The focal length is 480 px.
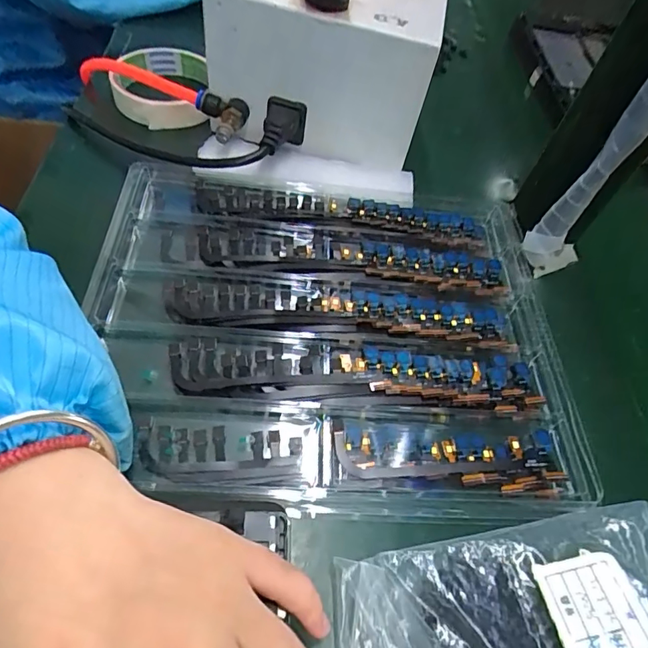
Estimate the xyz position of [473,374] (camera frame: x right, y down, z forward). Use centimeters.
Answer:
(8.3, 2.8, 26.4)

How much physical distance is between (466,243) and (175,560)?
0.255 meters

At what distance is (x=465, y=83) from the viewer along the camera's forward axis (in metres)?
0.450

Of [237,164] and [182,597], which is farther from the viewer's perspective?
[237,164]

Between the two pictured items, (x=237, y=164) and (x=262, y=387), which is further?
(x=237, y=164)

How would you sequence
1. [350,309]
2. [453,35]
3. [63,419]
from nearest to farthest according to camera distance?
[63,419]
[350,309]
[453,35]

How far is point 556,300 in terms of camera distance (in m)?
0.613

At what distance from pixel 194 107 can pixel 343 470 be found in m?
0.278

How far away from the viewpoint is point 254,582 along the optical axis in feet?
0.541

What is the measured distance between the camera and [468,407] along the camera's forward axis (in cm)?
25.3

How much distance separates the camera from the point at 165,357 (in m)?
0.252

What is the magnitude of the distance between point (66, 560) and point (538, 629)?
0.602ft

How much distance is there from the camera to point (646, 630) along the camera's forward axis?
18.9 centimetres

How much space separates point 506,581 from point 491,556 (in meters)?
0.011

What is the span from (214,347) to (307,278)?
0.070 meters

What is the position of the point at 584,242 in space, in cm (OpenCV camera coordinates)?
(29.4, -9.2, 53.7)

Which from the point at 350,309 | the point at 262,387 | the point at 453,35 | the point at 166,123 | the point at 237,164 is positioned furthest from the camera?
the point at 453,35

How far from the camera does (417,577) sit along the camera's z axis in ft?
0.689

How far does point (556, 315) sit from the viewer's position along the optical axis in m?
0.633

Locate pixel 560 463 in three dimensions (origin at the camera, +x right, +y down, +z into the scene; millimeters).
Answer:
(118, 70, 237)

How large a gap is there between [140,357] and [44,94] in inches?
19.67

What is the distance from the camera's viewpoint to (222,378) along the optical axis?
9.69 inches
